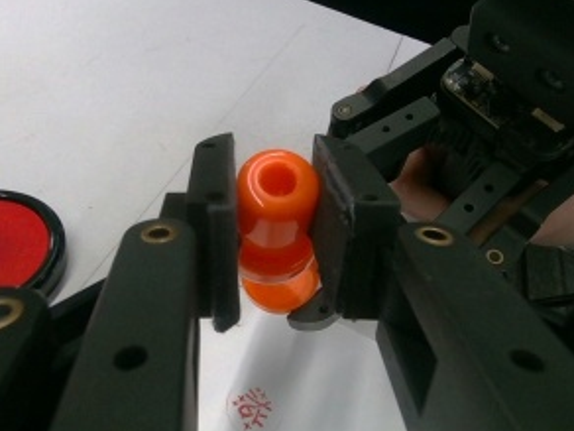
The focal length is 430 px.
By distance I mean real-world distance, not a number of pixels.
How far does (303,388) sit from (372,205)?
0.436 feet

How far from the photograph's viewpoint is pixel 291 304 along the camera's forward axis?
13.5 centimetres

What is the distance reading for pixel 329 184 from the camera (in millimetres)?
96

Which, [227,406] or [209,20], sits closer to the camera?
[227,406]

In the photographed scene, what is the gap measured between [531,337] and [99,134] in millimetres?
253

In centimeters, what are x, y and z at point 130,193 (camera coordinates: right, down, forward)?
(-8.7, -1.2, 23.0)

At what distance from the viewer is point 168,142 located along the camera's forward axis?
0.865ft

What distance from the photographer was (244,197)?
98mm

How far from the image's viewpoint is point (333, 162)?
0.321 feet

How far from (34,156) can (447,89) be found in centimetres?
21.2

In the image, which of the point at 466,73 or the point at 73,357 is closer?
the point at 73,357

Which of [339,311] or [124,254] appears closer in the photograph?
[124,254]

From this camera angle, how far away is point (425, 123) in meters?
0.163

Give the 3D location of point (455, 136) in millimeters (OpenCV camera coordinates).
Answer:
(63, -30, 169)

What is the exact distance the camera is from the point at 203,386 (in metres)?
0.177

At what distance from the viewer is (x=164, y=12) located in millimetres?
367

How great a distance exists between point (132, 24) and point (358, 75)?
0.197 metres
